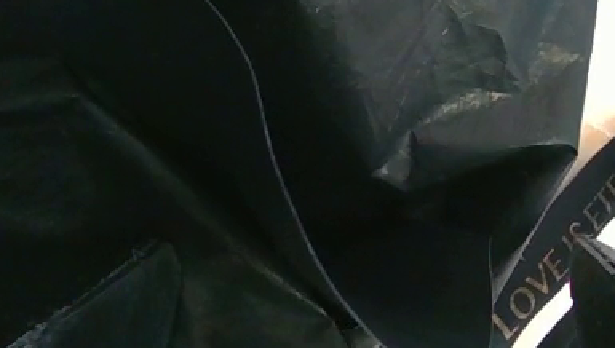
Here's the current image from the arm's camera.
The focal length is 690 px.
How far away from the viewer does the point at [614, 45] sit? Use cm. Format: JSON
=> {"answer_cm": 24}
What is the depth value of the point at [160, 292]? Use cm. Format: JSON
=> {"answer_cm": 14}
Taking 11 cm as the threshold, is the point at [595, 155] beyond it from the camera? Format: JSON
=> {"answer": true}
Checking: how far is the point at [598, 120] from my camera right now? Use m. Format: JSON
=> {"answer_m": 0.23}
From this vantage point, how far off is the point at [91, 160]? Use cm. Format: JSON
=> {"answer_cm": 13}
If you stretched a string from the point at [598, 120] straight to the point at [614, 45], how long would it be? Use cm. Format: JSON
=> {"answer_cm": 3}
